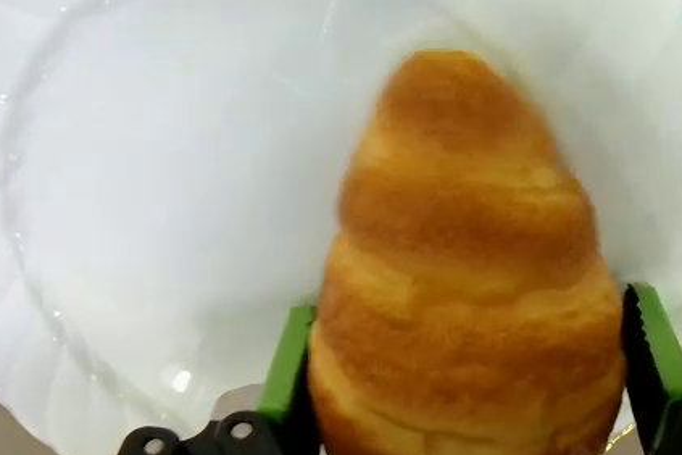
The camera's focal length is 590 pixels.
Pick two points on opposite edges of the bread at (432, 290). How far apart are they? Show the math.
Actual size ≈ 5.9 cm
Edges: (321, 290), (619, 290)
Size in the image = 619 - 321 = 298 px
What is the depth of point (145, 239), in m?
0.13
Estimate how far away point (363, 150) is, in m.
0.11
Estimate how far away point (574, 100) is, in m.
0.11
